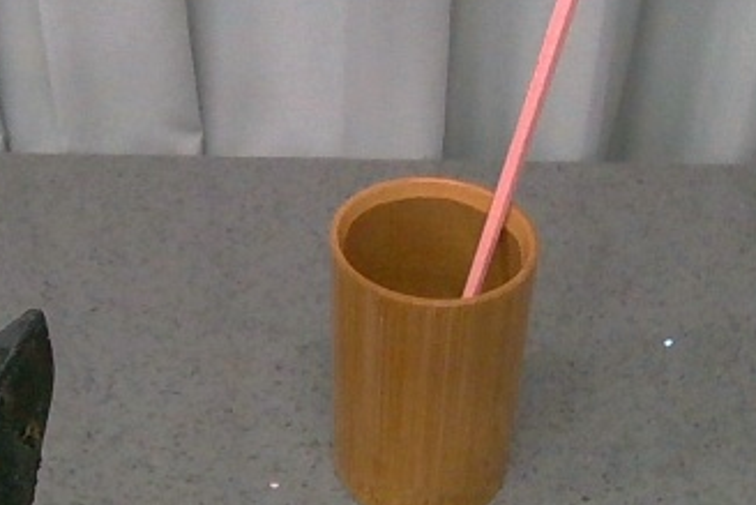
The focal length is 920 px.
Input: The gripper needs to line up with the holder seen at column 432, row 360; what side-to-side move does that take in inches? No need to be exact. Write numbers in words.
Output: one inch right
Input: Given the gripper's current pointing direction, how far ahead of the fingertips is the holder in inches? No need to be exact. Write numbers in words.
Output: seven inches
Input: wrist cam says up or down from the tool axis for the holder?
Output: down
